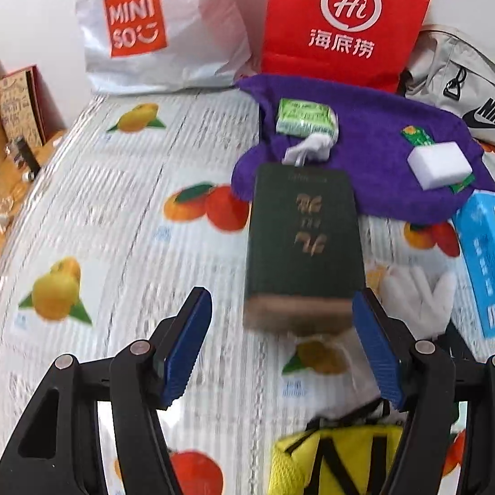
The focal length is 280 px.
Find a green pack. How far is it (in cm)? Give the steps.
Position in the image: (306, 118)
Edge pixels: (276, 113), (338, 126)
Size in pixels = √((338 - 276)² + (126 - 113)²) = 63 px
True size ≈ 7.4 cm
Depth = focal length × true size / size in pixels = 280 × 7.4 / 63 = 32.9 cm
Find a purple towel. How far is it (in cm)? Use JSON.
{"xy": [376, 161], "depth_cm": 32.6}
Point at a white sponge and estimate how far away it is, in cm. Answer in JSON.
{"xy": [440, 163], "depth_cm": 29.8}
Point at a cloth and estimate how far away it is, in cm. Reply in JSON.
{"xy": [115, 233], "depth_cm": 22.5}
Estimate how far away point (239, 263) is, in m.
0.23
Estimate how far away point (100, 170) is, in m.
0.26
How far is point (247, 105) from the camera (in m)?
0.36
